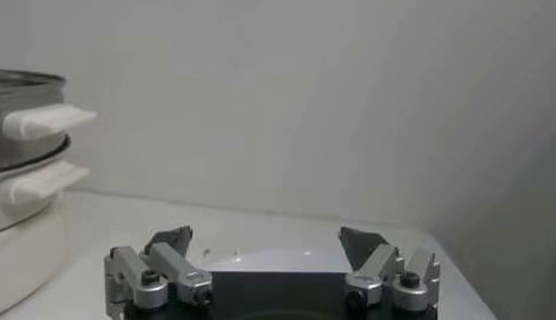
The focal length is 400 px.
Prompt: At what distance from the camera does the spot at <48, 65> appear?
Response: About 25.2 inches.

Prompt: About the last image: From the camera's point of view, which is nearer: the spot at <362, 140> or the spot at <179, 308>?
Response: The spot at <179, 308>.

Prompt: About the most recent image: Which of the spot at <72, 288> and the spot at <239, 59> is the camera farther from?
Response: The spot at <239, 59>.

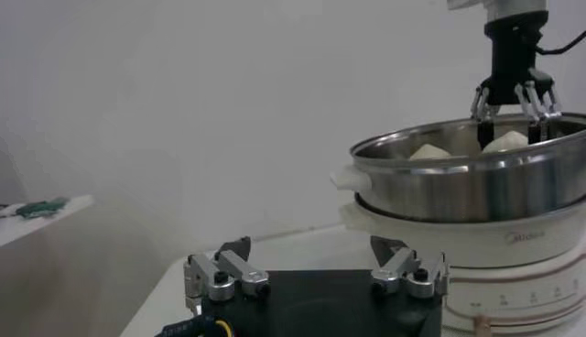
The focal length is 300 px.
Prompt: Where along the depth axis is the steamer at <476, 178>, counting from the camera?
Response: About 12.0 inches.

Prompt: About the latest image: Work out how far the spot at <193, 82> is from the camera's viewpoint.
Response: About 26.8 inches.

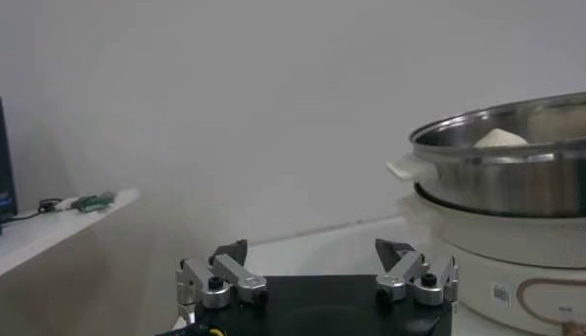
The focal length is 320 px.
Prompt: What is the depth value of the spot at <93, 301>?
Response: About 33.6 inches.

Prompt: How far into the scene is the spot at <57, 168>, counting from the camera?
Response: About 30.4 inches.

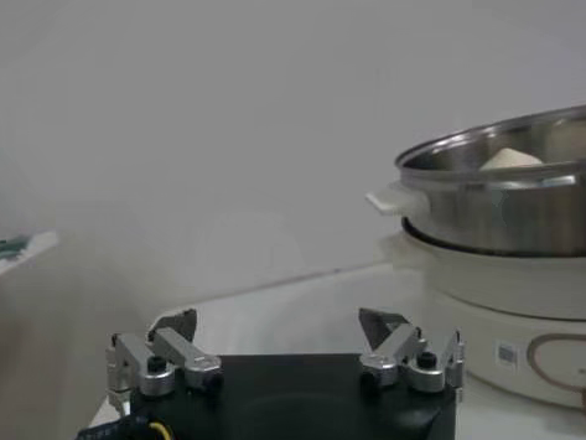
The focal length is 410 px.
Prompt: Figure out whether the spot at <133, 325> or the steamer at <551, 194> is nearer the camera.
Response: The steamer at <551, 194>.

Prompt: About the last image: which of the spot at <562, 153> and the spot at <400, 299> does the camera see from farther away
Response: The spot at <400, 299>.

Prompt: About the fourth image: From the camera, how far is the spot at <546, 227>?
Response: About 12.9 inches.

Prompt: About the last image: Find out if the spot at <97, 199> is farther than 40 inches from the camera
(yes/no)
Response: No.

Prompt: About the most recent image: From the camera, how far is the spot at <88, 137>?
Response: About 27.5 inches.

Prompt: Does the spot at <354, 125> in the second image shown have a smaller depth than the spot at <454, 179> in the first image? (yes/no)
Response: No.

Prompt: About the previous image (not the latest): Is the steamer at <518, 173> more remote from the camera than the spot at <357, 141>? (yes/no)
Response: No.

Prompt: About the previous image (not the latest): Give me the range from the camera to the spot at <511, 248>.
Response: About 13.0 inches.

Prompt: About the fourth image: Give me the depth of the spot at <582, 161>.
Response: About 12.1 inches.

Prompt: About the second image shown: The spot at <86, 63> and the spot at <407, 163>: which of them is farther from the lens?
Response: The spot at <86, 63>.

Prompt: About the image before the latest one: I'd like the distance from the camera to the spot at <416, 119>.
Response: About 27.7 inches.

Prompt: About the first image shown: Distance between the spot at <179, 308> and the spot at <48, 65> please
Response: About 25.4 inches.

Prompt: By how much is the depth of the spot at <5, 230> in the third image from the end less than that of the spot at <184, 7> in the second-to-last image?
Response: 8.8 inches.

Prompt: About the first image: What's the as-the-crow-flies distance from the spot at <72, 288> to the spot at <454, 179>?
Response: About 21.4 inches.

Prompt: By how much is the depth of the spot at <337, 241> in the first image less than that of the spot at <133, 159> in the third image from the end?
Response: 5.2 inches.

